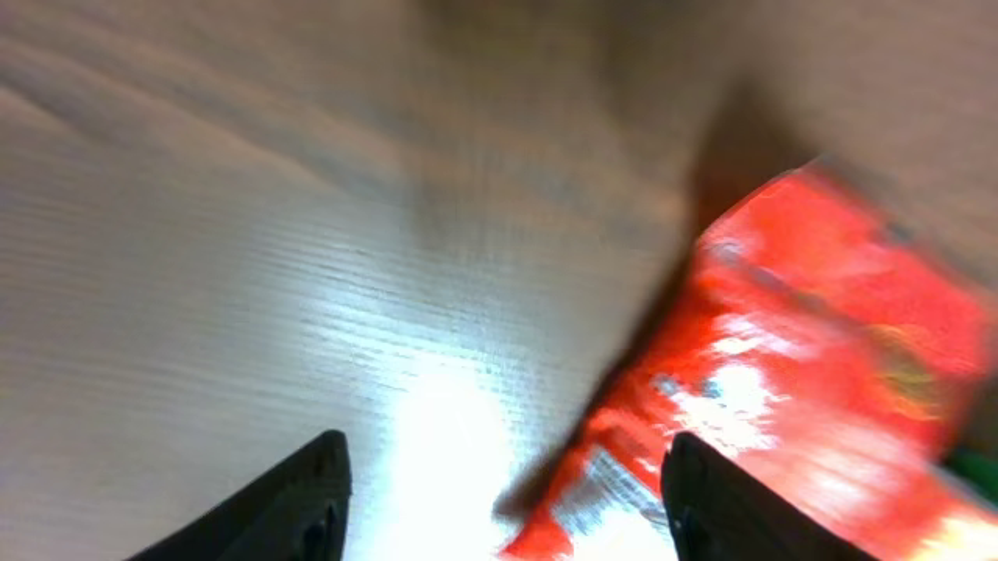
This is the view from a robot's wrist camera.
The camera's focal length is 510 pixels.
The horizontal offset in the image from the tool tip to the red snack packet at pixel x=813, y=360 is 91 mm right.
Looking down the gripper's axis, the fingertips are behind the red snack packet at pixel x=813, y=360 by 51 mm.
